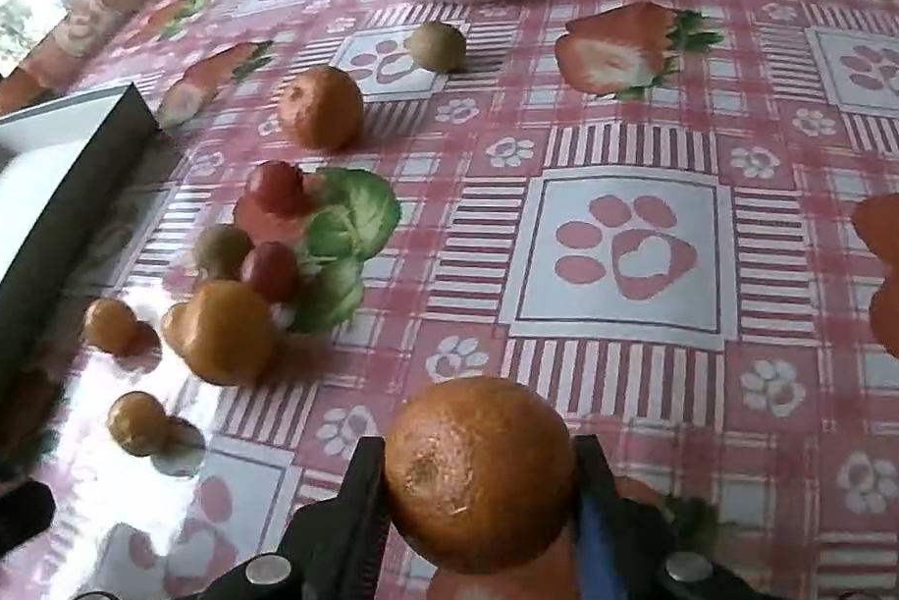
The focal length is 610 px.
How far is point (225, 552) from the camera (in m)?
0.166
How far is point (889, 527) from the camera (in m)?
0.129
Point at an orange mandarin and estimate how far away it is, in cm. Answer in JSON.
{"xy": [481, 473], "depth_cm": 9.6}
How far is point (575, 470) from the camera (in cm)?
10.3
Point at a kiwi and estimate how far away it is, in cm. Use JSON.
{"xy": [437, 46], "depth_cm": 26.3}
